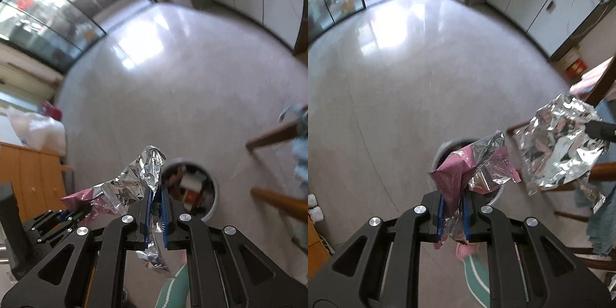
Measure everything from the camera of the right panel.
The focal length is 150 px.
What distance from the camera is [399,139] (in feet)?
2.046

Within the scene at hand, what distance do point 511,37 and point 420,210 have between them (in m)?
1.347

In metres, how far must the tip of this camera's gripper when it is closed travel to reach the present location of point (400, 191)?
0.553

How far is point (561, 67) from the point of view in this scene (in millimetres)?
941

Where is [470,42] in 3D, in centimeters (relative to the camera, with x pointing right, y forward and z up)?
(6.8, 78.1, 75.3)

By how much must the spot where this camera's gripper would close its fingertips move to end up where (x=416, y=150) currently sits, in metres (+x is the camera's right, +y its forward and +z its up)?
(-0.194, 0.502, 0.043)

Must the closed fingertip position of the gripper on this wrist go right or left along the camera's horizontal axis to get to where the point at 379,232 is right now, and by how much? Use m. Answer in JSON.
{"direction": "left", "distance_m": 0.032}

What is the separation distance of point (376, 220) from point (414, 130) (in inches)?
24.54

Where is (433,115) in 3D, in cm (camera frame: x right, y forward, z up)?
(-13.2, 66.8, 18.5)

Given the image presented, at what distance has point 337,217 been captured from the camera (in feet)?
1.658

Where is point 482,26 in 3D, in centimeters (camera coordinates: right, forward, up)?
(18.9, 83.9, 103.5)

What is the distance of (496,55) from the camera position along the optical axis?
801 millimetres

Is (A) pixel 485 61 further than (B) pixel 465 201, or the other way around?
(A) pixel 485 61

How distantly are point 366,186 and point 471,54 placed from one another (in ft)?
3.128

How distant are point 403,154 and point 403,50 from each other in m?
0.651

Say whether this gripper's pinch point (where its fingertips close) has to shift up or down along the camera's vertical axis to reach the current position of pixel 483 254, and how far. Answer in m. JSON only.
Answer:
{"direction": "down", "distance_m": 0.463}

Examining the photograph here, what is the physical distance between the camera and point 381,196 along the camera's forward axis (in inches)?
22.72

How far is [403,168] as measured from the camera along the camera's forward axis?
61.3 cm

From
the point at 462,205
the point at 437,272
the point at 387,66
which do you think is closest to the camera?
the point at 462,205

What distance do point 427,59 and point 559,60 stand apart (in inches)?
44.89

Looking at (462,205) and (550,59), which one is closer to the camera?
(462,205)

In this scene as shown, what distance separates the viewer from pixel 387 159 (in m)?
0.603

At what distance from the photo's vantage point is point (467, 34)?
2.601 ft

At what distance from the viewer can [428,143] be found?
0.648 m

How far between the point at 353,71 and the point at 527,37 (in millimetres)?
1398

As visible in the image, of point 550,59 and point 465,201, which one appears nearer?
point 465,201

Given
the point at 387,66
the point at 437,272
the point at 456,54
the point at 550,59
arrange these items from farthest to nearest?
the point at 550,59, the point at 456,54, the point at 387,66, the point at 437,272
